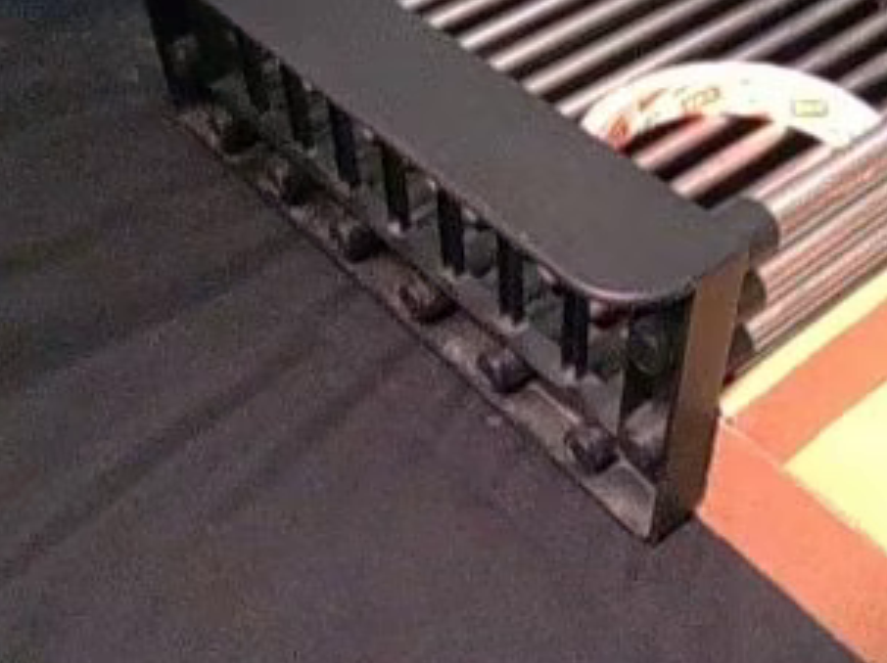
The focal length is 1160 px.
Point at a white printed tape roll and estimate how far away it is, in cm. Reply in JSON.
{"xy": [797, 101], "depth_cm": 33.3}
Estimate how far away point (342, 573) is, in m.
0.262
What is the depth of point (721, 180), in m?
0.328
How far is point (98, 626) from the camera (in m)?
0.255
